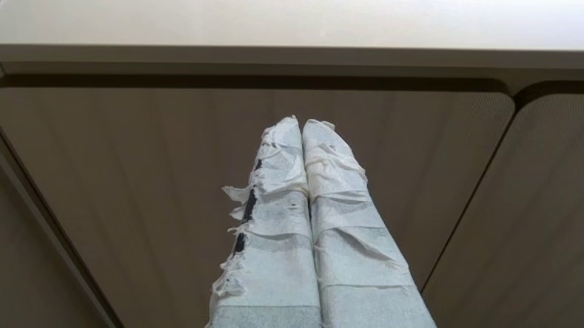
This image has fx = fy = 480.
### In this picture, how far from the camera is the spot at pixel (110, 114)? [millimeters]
341

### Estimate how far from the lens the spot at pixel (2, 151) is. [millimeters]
412

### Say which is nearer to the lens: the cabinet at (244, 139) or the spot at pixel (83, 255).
cabinet at (244, 139)

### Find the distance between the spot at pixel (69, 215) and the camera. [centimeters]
43.7

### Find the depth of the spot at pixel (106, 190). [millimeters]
410

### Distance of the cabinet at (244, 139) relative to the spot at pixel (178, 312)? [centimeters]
33.0

